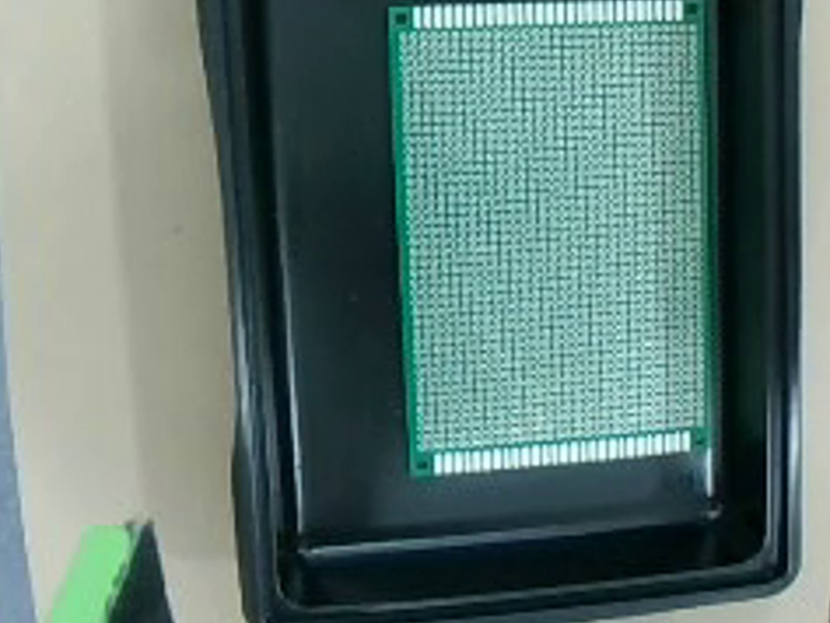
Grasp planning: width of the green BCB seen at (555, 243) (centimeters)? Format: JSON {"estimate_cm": 7.9}
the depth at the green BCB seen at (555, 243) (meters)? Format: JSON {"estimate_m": 0.317}
